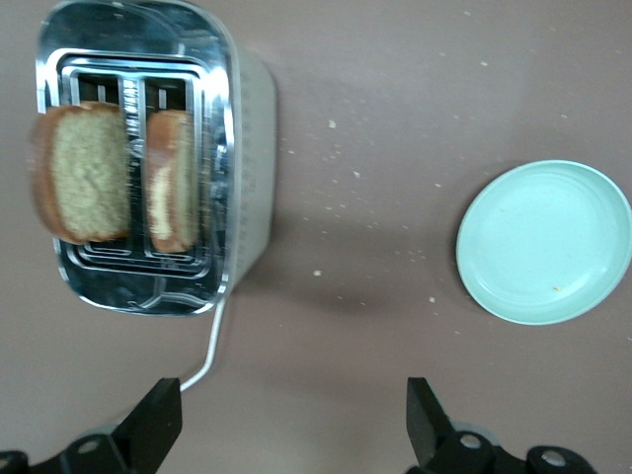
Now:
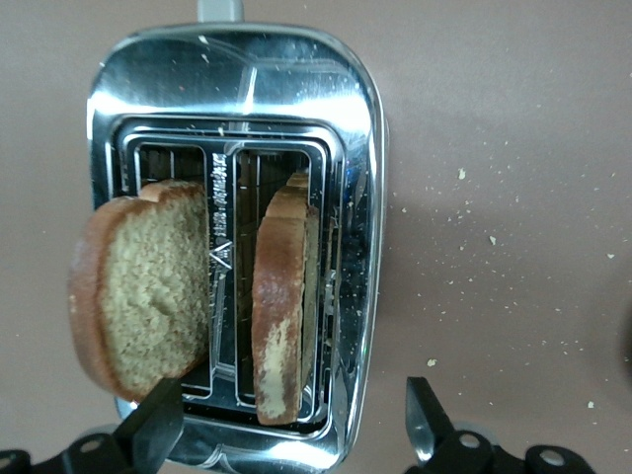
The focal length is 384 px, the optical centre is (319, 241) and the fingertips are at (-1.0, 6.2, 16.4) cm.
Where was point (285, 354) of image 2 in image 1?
[166, 189]
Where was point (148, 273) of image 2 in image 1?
[82, 155]
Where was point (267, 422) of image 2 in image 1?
[160, 244]
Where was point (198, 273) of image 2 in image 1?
[120, 168]
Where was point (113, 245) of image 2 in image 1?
[56, 128]
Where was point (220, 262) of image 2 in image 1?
[132, 153]
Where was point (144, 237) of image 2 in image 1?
[79, 130]
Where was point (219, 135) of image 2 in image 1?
[130, 68]
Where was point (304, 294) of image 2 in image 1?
[182, 164]
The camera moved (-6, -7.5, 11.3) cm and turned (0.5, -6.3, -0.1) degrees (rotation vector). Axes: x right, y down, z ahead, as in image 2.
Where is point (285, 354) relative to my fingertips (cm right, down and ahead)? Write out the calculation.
Same point in image 1: (166, 189)
Lens distortion: small
Without the rotation = (166, 189) rotated by (-0.5, 6.3, 0.1) degrees = (213, 194)
Shift in y = 194 - 354 = -160 px
Pixels from centre = 194 - 241 = -47 px
Depth = (focal length * move down - pixels from centre * move ahead) / shift = (384 * (-7.5) - (-47) * 11.3) / (-160) = (-2880 - (-531.1)) / (-160) = -2348.9 / (-160) = 14.7 cm
Right of the camera = (x - centre x) * depth / focal length = (285 - 319) * 14.7 / 384 = -1.3 cm
Down from the camera = (y - centre y) * depth / focal length = (354 - 241) * 14.7 / 384 = 4.3 cm
From the fingertips = (right, down, depth) - fingertips = (-1.3, 4.3, 14.7) - (-1.0, 6.2, 16.4) = (-0.3, -1.9, -1.7) cm
Would the fingertips close on that exact spot? no
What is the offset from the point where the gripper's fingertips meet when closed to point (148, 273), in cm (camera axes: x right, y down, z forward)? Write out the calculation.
Same point in image 1: (82, 155)
Lens distortion: small
Without the rotation = (82, 155) rotated by (-0.5, 6.3, 0.1) degrees = (137, 163)
Shift in y = 163 - 273 = -110 px
Pixels from centre = 163 - 241 = -78 px
Depth = (focal length * move down - pixels from centre * move ahead) / shift = (384 * (-7.5) - (-78) * 11.3) / (-110) = (-2880 - (-881.4)) / (-110) = -1998.6 / (-110) = 18.2 cm
Right of the camera = (x - centre x) * depth / focal length = (148 - 319) * 18.2 / 384 = -8.1 cm
Down from the camera = (y - centre y) * depth / focal length = (273 - 241) * 18.2 / 384 = 1.5 cm
From the fingertips = (right, down, depth) - fingertips = (-8.1, 1.5, 18.2) - (-1.0, 6.2, 16.4) = (-7.1, -4.7, 1.8) cm
Would the fingertips close on that exact spot? no
